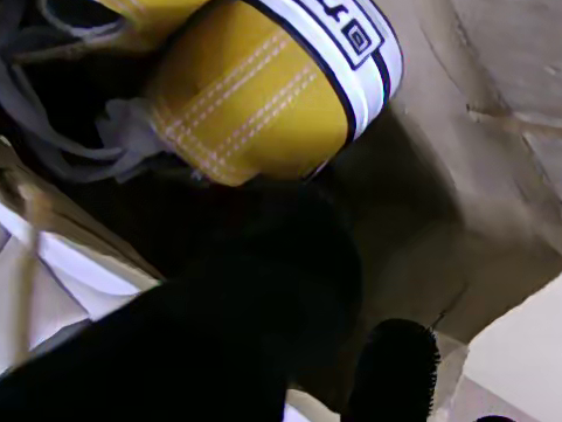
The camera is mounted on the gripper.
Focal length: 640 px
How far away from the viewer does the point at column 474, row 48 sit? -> Approximately 17 centimeters.
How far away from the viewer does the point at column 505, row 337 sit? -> Approximately 31 centimeters.
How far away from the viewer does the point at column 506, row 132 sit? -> Approximately 19 centimeters.
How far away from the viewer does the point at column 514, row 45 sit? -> Approximately 16 centimeters.
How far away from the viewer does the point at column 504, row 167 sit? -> Approximately 20 centimeters.
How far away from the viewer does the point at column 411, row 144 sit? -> Approximately 24 centimeters.
